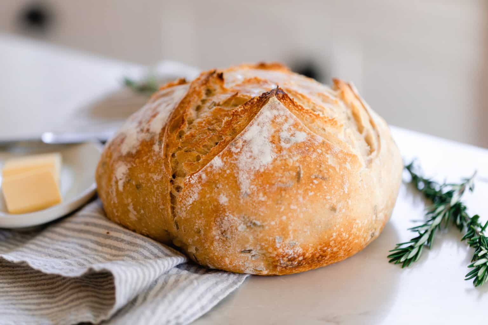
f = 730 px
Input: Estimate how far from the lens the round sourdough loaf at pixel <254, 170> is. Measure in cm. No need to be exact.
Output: Approximately 50 cm
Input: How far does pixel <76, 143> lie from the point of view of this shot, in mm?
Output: Approximately 702 mm
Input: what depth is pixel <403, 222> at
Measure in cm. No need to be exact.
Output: Approximately 58 cm
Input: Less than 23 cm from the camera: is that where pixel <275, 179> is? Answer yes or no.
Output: No
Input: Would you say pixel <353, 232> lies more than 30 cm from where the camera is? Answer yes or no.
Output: Yes
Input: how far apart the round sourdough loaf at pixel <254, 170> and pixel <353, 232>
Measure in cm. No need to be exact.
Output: Approximately 8 cm
